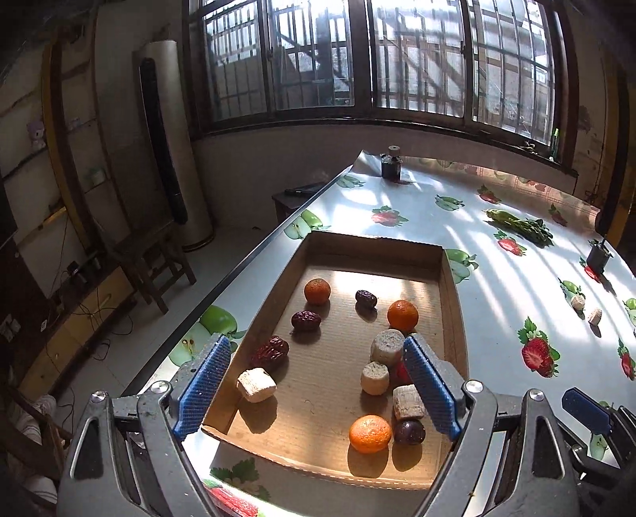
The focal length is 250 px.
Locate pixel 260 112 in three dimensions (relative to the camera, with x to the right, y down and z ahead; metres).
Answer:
(-0.405, -1.109, 1.456)

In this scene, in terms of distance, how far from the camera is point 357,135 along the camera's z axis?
118.3 centimetres

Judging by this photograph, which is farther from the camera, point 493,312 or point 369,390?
point 493,312

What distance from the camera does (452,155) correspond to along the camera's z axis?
103.3 centimetres

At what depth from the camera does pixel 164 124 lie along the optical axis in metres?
1.201

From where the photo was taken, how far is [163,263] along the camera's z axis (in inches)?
58.25

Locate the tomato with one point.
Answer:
(400,373)

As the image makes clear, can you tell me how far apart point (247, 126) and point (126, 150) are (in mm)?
893

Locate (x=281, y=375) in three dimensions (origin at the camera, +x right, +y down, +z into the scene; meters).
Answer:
(-0.035, 0.104, 0.220)

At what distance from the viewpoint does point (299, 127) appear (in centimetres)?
126.9

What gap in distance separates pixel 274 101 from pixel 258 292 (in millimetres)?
1573

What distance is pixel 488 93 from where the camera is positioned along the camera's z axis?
81.8 centimetres

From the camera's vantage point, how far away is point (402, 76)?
3.281 ft

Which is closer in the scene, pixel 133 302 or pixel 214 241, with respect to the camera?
pixel 133 302

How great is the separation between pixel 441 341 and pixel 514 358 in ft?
0.329

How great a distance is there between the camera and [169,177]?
4.619ft

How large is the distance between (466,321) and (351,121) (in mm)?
1240

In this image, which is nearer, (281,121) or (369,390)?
(369,390)
